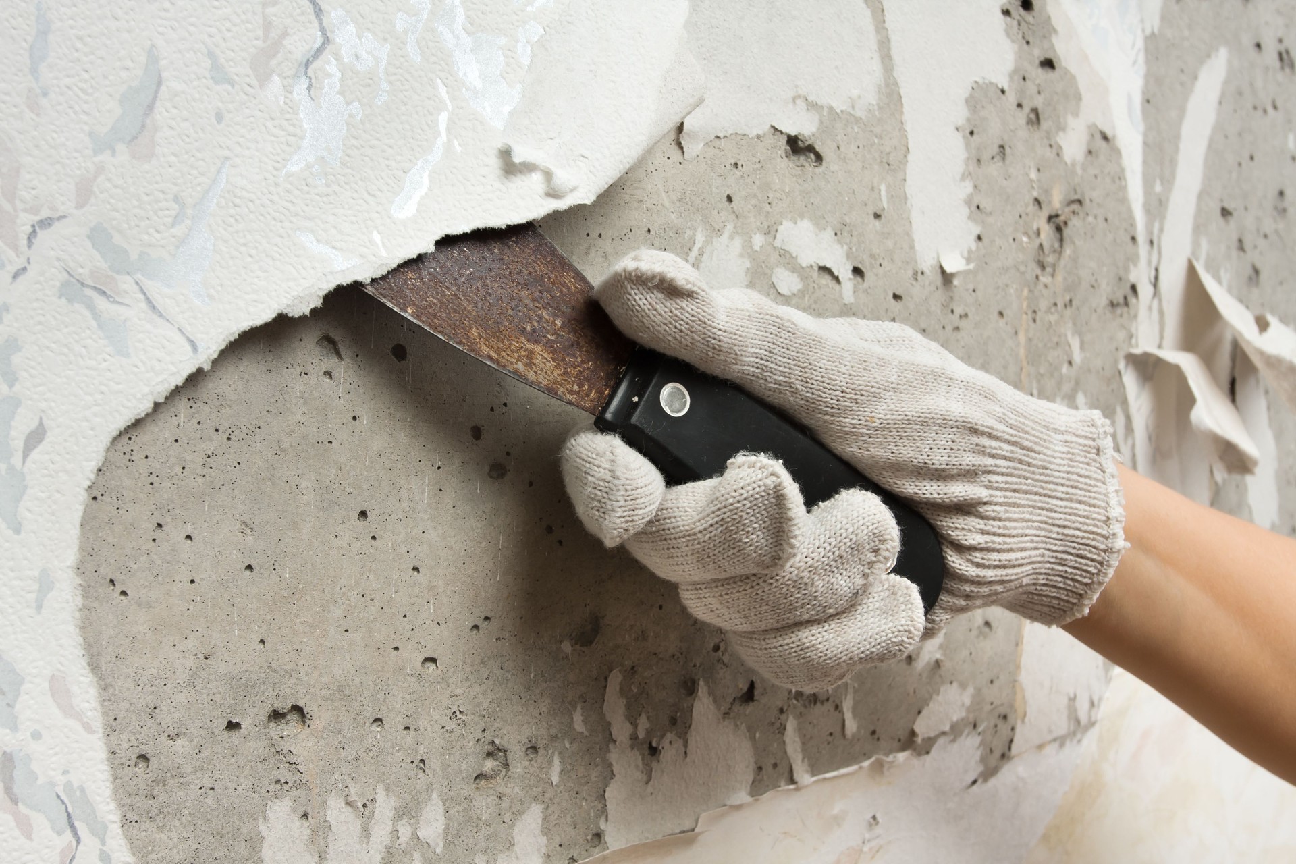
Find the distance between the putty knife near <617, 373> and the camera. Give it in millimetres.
about 298 mm
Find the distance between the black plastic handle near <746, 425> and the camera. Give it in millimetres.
about 298 mm
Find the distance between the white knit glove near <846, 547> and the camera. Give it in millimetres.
about 289 mm
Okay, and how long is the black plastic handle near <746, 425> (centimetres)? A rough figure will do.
about 10 cm
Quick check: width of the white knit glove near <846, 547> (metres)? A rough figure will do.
about 0.11 m
